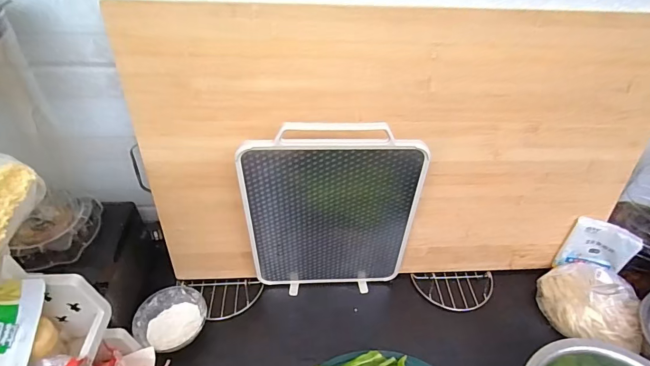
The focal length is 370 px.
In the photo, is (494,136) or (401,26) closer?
(401,26)

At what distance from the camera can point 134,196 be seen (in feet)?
2.419

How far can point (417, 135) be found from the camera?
61.2 centimetres

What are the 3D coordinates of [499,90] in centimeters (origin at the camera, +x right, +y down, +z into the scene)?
(27.9, -14.7, 58.3)

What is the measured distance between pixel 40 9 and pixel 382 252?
648mm

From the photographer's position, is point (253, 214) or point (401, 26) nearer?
point (401, 26)

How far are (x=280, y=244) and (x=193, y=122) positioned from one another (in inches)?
10.09

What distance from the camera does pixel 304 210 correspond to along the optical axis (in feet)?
2.018

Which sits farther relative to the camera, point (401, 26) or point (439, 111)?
point (439, 111)

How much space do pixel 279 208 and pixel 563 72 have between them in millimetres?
504

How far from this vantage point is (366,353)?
63.0cm

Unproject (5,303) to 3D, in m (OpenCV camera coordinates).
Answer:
(-0.366, 0.139, 0.427)

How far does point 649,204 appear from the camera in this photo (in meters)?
0.738

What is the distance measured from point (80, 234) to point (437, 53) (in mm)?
636

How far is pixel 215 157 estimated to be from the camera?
63.1 centimetres

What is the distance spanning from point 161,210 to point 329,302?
1.182ft

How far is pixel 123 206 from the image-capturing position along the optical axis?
2.239ft

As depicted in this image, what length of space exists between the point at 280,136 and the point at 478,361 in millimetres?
555

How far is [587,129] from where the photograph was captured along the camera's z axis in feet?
2.052

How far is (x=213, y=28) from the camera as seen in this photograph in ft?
1.714

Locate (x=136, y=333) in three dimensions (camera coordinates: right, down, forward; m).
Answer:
(-0.324, 0.260, 0.631)
